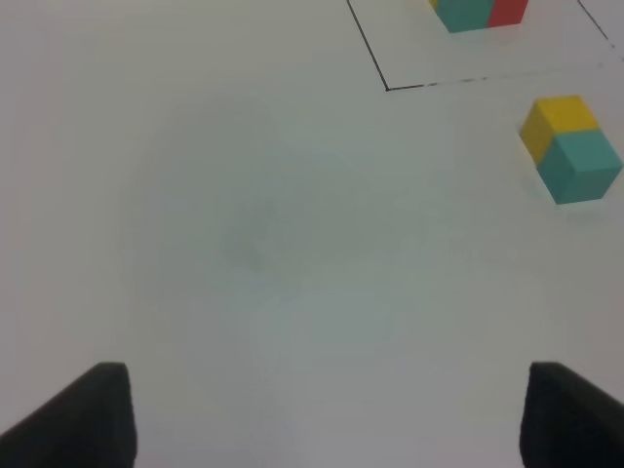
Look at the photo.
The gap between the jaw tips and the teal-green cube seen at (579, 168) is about 375 millimetres.
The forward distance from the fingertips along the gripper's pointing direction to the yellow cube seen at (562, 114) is 368 millimetres.
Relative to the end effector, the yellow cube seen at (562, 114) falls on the right.
